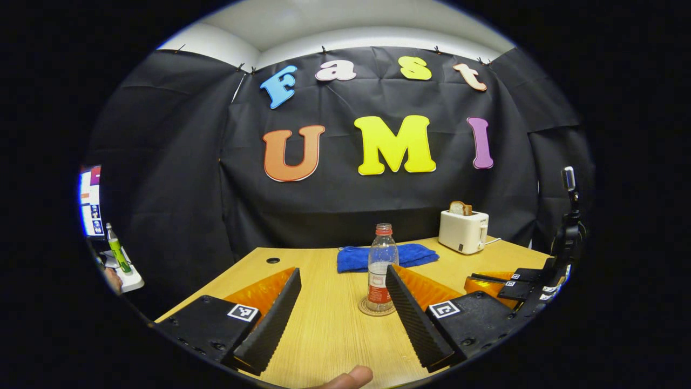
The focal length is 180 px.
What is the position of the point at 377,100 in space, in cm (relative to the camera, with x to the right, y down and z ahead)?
(15.0, -50.1, 65.2)

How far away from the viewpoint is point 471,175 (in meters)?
0.630

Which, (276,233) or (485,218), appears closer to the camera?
(485,218)

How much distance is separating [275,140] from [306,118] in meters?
0.180

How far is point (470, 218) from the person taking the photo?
469 millimetres

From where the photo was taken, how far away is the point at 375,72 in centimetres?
64.9

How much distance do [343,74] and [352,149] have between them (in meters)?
0.490

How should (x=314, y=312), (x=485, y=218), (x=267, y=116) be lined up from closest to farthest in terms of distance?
1. (x=314, y=312)
2. (x=485, y=218)
3. (x=267, y=116)

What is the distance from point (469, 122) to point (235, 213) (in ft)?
3.976

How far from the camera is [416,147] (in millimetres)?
649

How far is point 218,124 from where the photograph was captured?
59.7cm

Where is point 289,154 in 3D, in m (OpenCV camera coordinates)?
(-0.232, -0.210, 0.679)

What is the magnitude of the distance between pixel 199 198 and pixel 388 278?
0.767 metres

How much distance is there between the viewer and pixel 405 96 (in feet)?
2.108

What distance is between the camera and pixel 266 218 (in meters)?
0.685

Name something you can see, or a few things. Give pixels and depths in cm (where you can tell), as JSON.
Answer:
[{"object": "round coaster", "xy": [371, 313], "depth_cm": 26.6}, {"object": "clear water bottle", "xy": [382, 267]}]

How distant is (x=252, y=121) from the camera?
679mm

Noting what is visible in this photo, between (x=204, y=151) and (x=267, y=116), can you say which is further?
(x=267, y=116)
